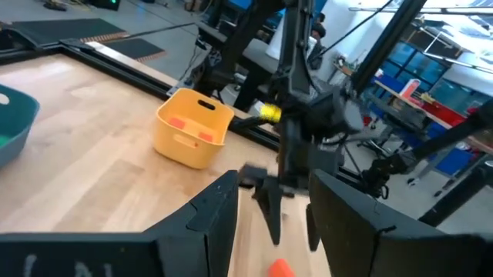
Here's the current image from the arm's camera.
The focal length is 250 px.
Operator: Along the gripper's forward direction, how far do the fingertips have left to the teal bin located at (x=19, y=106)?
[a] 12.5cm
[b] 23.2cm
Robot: [b] 23.2cm
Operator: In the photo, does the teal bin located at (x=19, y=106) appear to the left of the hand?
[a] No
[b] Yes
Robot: [b] Yes
